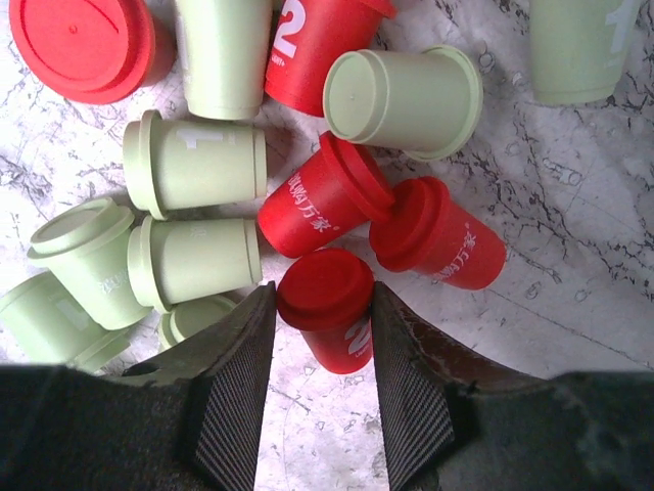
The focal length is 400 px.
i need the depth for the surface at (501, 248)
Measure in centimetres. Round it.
around 15 cm
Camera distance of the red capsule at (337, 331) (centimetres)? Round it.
around 13 cm
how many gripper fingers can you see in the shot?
There are two gripper fingers.
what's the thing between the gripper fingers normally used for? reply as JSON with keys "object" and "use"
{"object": "small lidded cup", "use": "holding contents such as a drink or coffee"}
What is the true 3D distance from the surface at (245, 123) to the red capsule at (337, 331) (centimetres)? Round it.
around 8 cm
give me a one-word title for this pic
Cups
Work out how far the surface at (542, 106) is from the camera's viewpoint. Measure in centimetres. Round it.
around 15 cm
